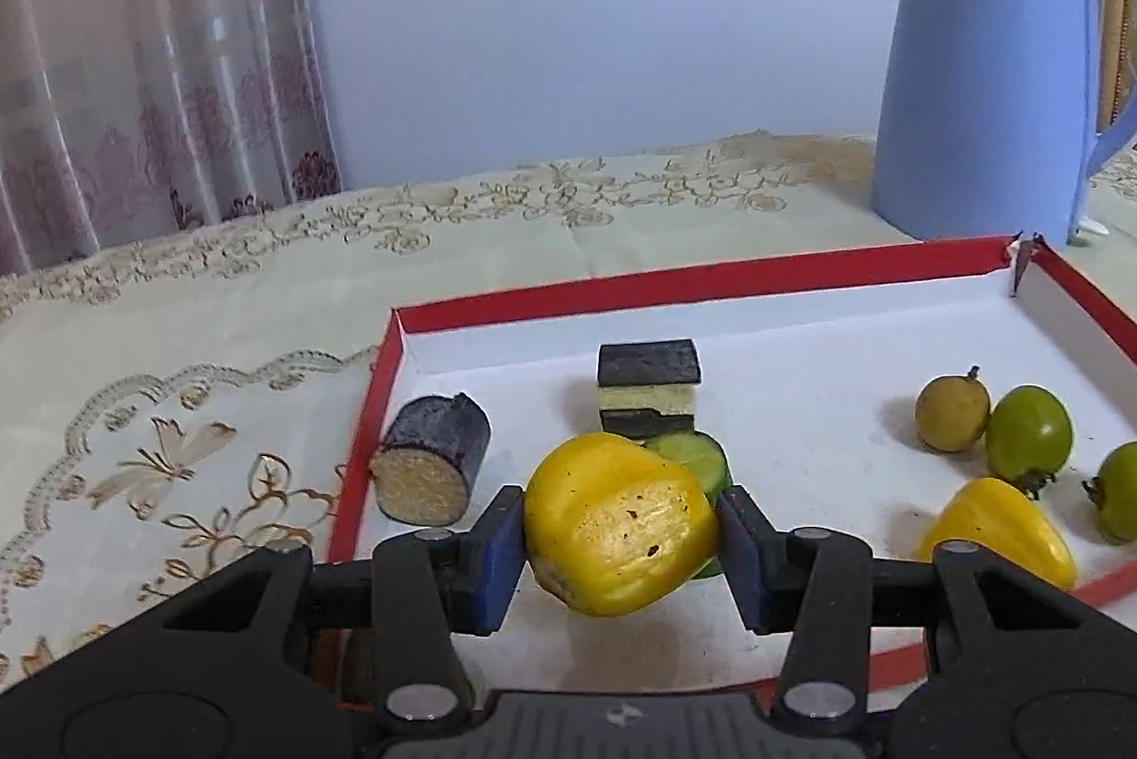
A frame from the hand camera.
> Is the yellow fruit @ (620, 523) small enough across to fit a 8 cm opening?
Yes.
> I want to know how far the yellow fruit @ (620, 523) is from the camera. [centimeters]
13 cm.
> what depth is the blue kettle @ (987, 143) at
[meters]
0.35 m.
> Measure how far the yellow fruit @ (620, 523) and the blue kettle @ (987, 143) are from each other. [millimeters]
347 mm.
